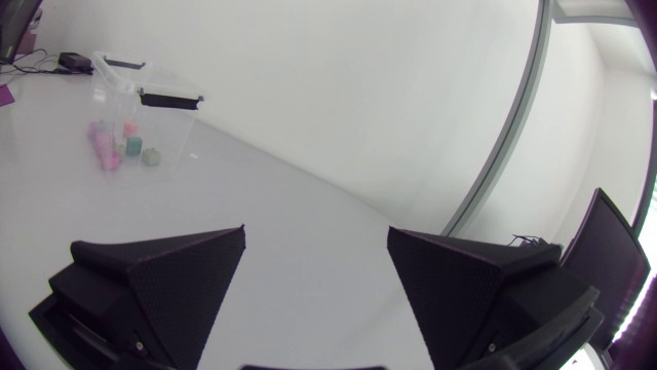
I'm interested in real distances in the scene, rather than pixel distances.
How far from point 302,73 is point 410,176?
0.535 metres

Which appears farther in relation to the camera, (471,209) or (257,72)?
(257,72)

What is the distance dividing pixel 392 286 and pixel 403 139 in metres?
0.531

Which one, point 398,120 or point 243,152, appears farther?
point 398,120

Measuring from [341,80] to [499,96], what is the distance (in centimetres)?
68.1

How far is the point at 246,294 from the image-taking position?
0.260m

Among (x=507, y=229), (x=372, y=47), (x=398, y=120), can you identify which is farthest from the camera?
(x=507, y=229)

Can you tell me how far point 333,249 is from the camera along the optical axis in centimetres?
45.6

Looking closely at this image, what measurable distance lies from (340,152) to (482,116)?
0.610m

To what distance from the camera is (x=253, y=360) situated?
0.178 metres

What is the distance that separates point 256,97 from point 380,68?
0.428m

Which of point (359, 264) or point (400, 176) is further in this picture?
point (400, 176)

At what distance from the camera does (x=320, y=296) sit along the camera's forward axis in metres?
0.318

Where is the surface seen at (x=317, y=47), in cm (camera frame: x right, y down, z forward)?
(-0.5, -40.9, 68.6)

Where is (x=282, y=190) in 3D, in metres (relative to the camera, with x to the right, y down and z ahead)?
(-0.094, 0.045, 0.595)

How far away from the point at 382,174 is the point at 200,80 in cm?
74.2

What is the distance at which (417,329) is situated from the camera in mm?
318

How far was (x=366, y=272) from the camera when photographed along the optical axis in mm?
429

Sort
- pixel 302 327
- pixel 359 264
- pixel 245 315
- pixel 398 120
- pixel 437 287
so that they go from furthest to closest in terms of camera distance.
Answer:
pixel 398 120 → pixel 359 264 → pixel 302 327 → pixel 245 315 → pixel 437 287

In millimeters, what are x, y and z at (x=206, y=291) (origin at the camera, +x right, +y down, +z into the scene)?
(-40, 42, 68)

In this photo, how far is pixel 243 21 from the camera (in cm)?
64.5

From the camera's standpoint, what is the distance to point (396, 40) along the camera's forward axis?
2.212 ft

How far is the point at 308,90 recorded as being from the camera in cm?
73.4
